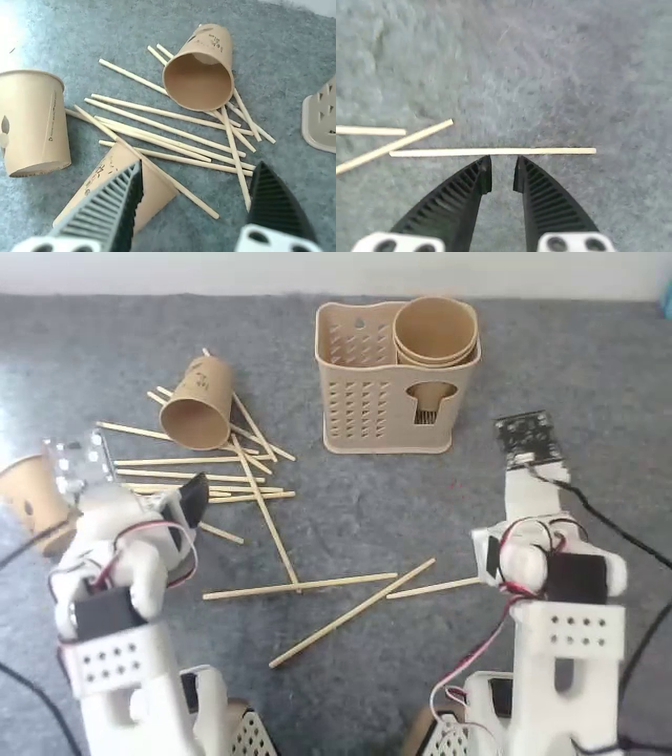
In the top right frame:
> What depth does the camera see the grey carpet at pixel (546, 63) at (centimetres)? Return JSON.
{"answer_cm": 23.7}
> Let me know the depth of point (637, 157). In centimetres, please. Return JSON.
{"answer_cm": 24.6}
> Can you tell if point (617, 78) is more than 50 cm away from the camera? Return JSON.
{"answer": false}
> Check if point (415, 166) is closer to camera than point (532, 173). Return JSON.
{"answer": false}
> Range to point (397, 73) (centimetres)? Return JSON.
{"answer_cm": 22.1}
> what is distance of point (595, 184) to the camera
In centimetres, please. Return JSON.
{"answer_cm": 24.0}
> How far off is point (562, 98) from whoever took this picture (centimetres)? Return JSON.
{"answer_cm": 23.8}
